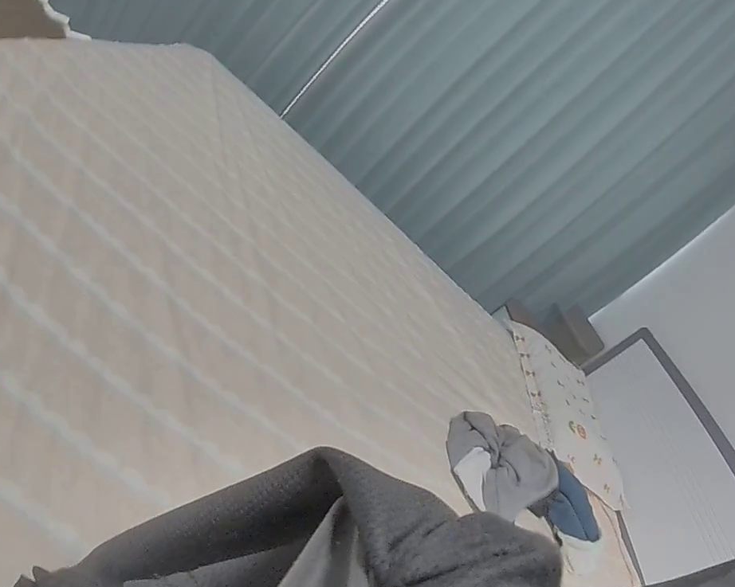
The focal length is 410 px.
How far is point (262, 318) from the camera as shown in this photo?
0.61m

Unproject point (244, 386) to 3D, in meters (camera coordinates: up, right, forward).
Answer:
(-0.117, -0.155, 0.502)

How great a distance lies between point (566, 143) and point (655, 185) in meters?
0.49

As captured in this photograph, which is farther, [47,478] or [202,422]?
[202,422]

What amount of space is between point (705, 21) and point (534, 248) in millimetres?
1248

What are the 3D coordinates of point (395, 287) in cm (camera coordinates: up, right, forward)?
(1.7, 7.3, 106.4)

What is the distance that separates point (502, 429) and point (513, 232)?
112.9 cm

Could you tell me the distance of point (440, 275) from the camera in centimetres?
143.0

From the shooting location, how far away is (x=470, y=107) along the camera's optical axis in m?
1.49

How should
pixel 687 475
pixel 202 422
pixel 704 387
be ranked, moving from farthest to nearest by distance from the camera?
pixel 704 387 → pixel 687 475 → pixel 202 422

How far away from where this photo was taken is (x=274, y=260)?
732 mm

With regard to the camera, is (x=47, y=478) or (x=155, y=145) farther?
(x=155, y=145)

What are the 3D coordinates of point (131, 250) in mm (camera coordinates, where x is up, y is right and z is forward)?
(55, -309, 499)

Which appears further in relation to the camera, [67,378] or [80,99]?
[80,99]

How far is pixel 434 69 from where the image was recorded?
4.709 ft

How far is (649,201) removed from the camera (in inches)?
62.72

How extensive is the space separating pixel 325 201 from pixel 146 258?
0.64 meters

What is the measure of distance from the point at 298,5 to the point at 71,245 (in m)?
1.38

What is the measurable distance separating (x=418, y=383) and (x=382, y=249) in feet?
1.54

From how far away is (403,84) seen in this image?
147.6 cm

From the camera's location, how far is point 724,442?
39.44 inches

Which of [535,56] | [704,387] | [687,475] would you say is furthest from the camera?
[535,56]

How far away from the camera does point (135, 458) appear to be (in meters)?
0.34
